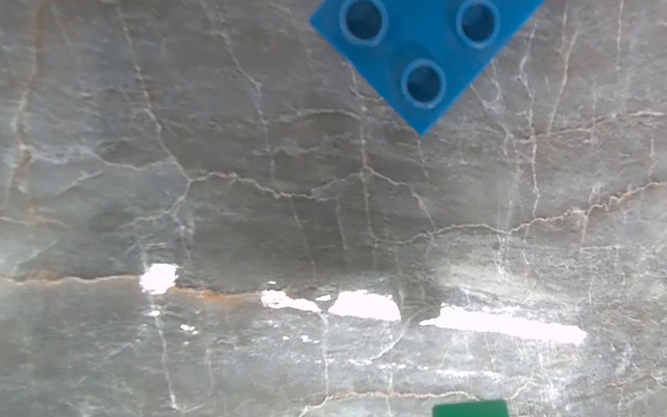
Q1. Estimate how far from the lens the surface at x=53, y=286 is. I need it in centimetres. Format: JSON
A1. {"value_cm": 13.6}

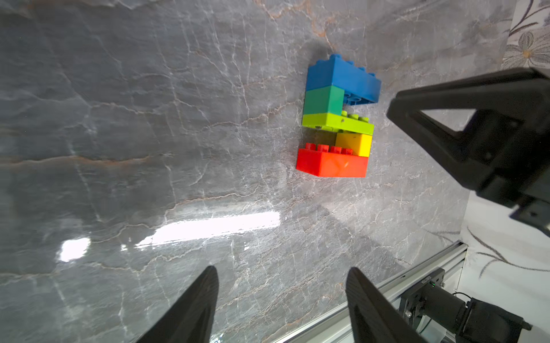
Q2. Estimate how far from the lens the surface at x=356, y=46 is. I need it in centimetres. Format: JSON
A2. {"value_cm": 19.3}

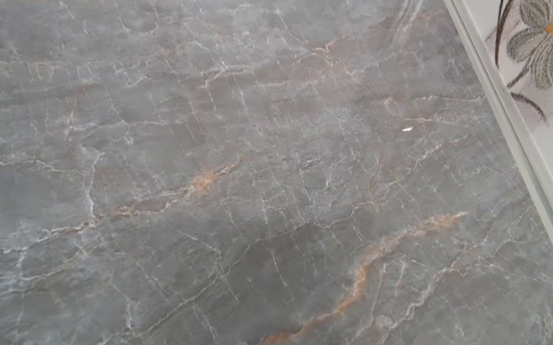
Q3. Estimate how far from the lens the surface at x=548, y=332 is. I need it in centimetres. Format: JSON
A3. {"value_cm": 18.5}

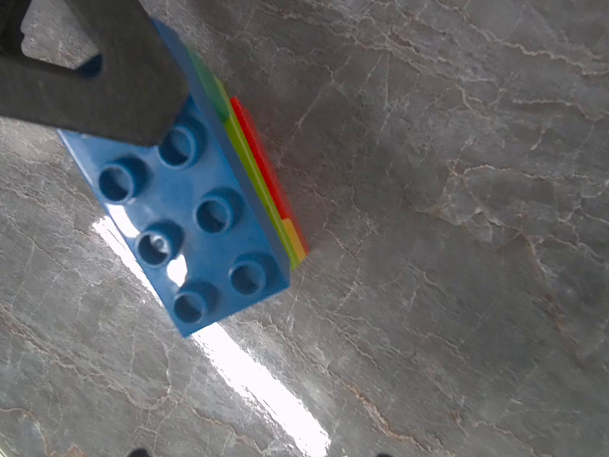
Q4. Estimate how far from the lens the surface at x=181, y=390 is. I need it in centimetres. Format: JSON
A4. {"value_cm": 17.3}

